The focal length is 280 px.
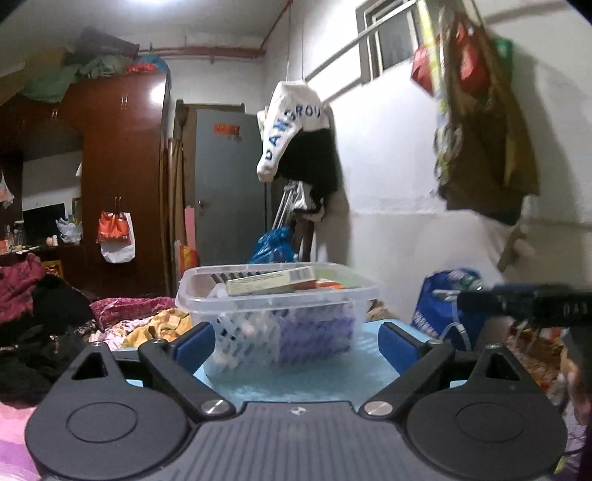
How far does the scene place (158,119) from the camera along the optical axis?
1.977m

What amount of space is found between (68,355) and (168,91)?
2.551 metres

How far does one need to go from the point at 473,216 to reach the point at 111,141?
8.602 ft

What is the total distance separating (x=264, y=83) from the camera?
2.583 meters

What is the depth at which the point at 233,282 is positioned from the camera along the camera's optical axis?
366 mm

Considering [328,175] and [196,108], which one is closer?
[328,175]

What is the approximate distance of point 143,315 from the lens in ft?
3.674

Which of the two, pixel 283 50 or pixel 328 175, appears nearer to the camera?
pixel 328 175

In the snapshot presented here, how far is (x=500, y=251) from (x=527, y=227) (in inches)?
4.82

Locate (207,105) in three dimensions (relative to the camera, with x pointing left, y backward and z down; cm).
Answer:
(96.4, -253.9, -173.2)

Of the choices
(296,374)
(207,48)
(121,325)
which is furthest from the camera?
(207,48)

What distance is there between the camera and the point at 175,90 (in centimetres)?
240.1

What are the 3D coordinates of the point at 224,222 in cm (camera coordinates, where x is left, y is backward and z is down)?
(72.0, -270.1, -42.2)

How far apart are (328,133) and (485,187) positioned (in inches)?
45.58

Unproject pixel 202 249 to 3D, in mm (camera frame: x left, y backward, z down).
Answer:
(935, -2650, -141)

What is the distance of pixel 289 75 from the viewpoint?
1.986 meters

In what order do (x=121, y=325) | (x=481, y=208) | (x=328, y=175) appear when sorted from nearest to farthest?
(x=481, y=208) < (x=121, y=325) < (x=328, y=175)

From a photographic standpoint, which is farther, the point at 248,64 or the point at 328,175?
the point at 248,64

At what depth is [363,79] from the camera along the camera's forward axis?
115.9 cm

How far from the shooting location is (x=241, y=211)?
2.758 m

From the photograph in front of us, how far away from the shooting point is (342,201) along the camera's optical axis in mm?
1482

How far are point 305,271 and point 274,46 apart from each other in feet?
9.821

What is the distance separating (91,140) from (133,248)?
3.583ft
